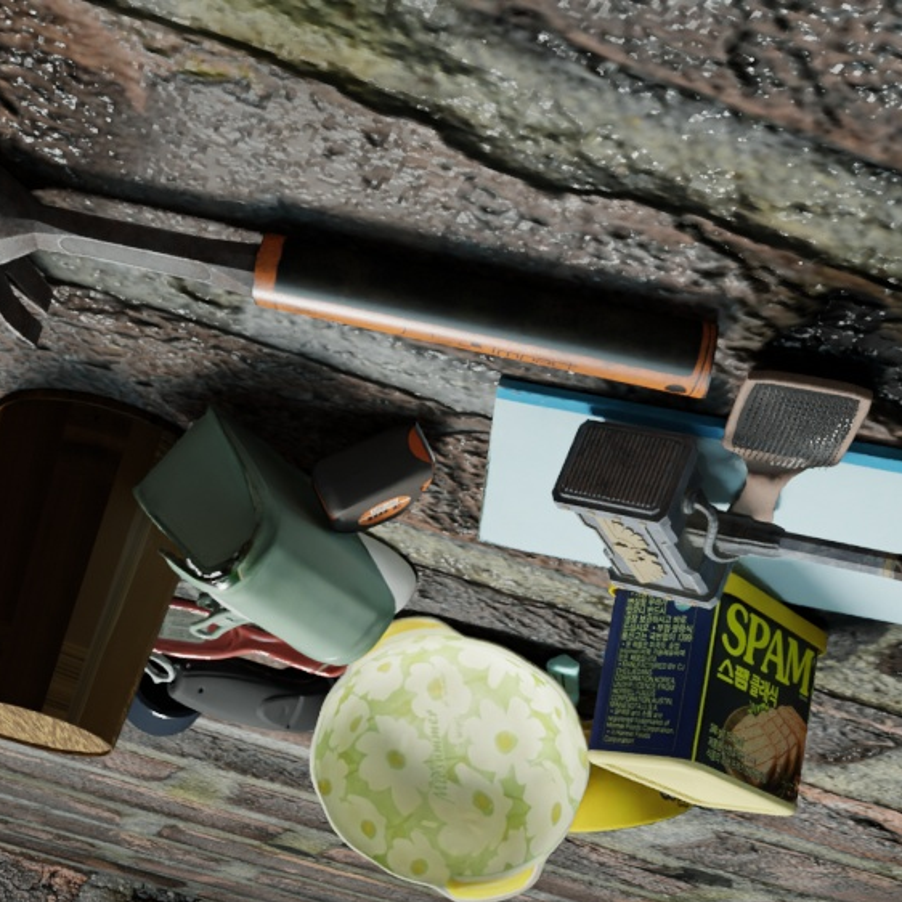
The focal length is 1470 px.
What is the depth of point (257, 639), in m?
1.056
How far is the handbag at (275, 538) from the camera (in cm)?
75.0
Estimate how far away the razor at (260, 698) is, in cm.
111.4
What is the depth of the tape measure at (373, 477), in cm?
73.0
